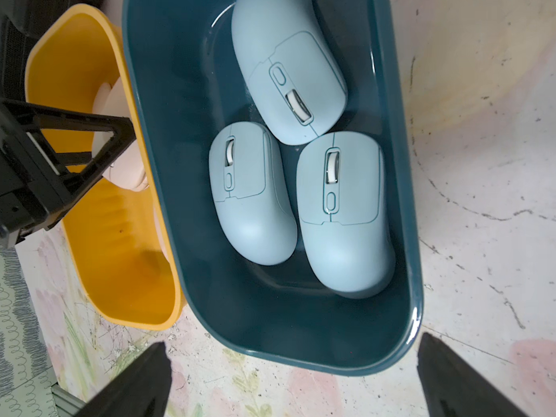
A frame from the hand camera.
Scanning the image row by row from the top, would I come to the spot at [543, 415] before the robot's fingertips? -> No.
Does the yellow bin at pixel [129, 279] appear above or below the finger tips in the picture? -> In the picture, the yellow bin at pixel [129, 279] is above the finger tips.
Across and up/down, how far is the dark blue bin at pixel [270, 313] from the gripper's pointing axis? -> Move the gripper 0.018 meters left and 0.078 meters down.
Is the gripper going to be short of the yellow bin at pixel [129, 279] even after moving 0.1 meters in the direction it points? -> Yes.
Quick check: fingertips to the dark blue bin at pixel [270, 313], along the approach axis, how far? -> The dark blue bin at pixel [270, 313]: 0.090 meters.
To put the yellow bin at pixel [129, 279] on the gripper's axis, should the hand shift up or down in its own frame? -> In the gripper's frame, the vertical direction toward the yellow bin at pixel [129, 279] is down.
